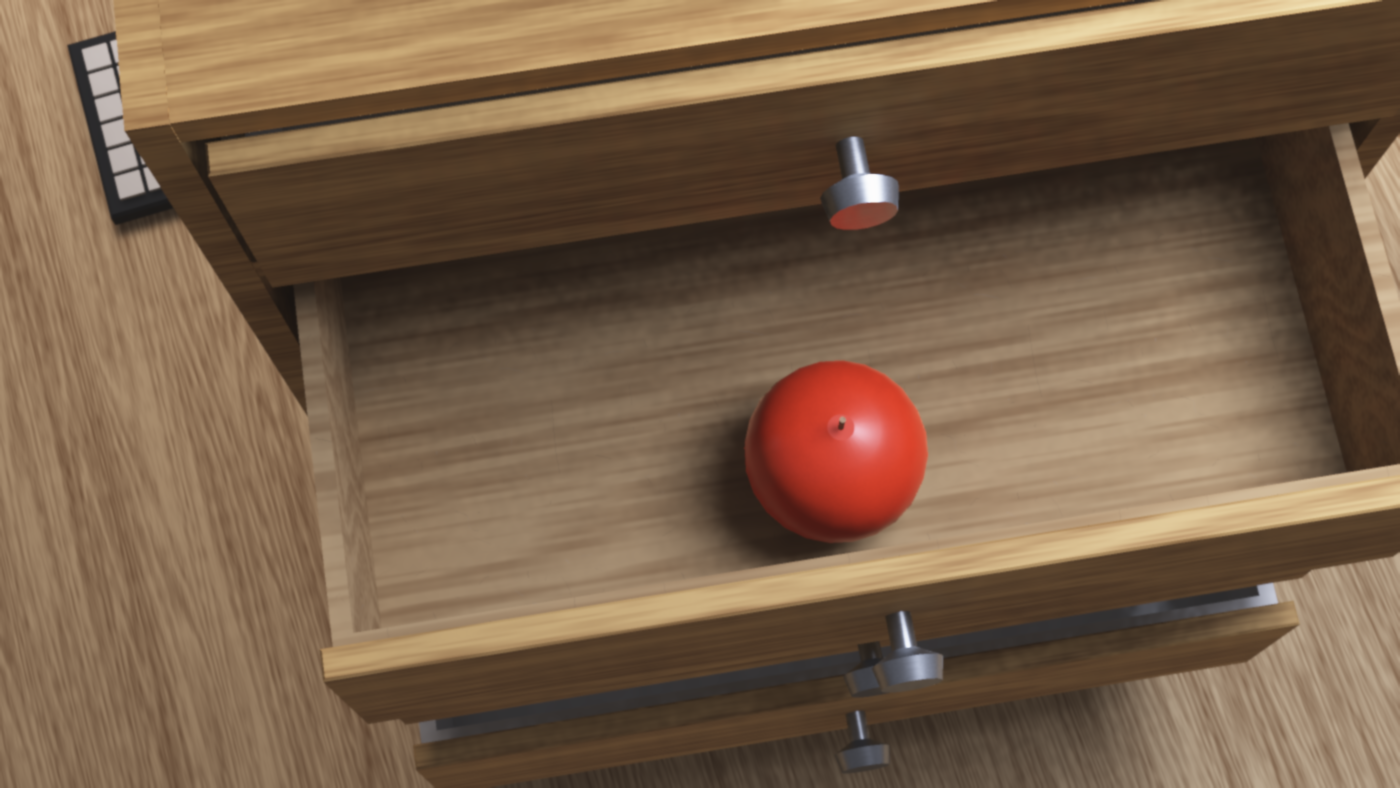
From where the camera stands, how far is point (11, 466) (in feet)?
4.087

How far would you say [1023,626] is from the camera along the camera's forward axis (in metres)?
1.073

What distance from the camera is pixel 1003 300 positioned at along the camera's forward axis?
87.4 cm

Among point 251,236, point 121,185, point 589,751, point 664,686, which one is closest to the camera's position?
point 251,236

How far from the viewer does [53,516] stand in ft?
4.055

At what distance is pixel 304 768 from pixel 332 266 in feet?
1.745

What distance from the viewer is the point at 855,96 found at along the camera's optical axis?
2.215 ft

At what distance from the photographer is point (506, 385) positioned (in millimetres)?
863

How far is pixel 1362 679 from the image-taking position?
120.2 centimetres

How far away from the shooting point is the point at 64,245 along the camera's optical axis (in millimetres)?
1291

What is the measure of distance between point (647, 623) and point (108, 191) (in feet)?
2.286

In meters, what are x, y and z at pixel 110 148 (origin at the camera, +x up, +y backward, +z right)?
(0.158, -1.296, -0.379)

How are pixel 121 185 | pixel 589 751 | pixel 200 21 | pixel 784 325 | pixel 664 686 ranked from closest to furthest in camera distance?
pixel 200 21 < pixel 784 325 < pixel 589 751 < pixel 664 686 < pixel 121 185

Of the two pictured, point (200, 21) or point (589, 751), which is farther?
point (589, 751)

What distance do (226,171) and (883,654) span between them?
1.737 ft

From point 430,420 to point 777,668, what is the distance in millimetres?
293

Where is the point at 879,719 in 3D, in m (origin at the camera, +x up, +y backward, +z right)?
(-0.169, -1.047, 0.093)

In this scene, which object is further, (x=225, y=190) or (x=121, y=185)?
(x=121, y=185)

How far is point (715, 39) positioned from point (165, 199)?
0.725 meters

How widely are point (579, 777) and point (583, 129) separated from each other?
0.609 metres

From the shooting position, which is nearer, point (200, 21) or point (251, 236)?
point (200, 21)

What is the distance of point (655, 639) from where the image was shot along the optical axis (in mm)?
749

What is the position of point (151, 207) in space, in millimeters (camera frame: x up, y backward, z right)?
(119, -1286, -350)
